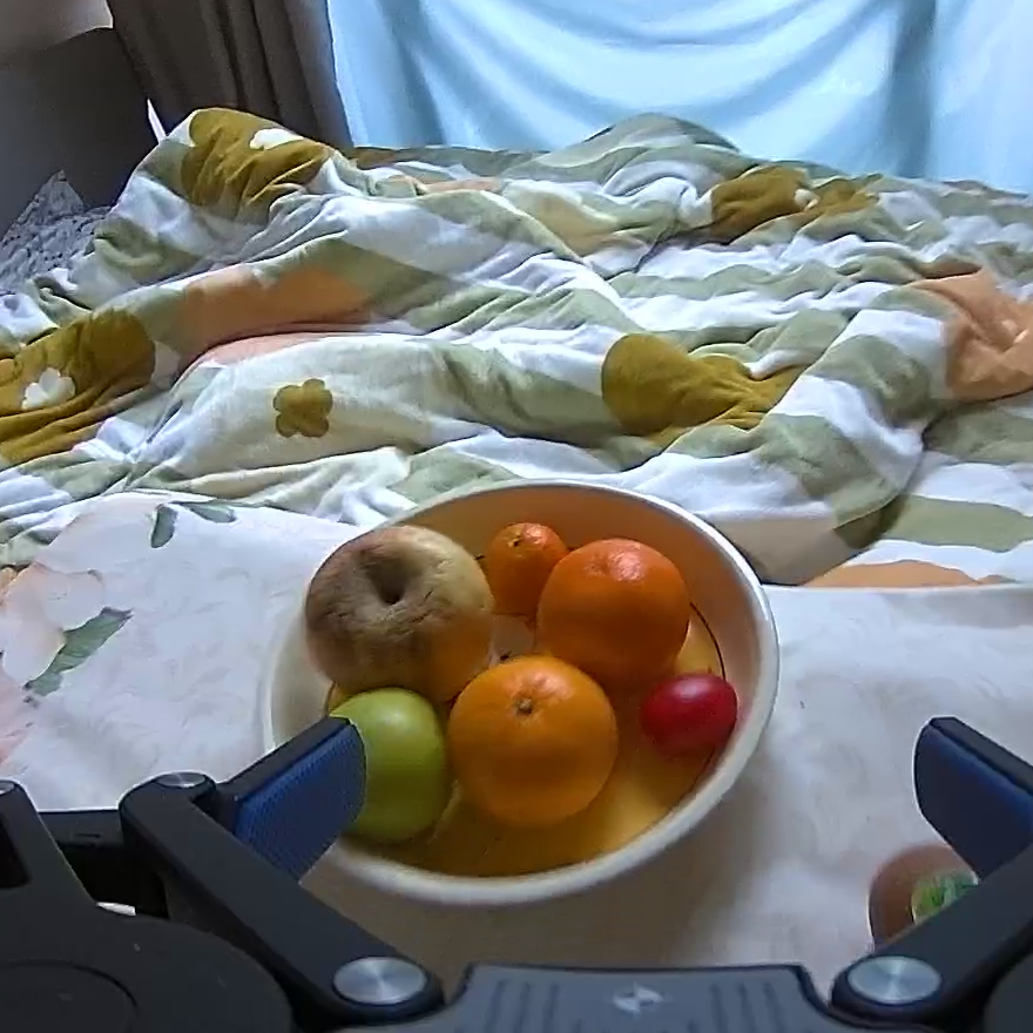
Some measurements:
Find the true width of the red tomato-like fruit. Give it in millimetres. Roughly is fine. Roughly 34 millimeters
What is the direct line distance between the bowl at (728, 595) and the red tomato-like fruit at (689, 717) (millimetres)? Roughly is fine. Roughly 60 millimeters
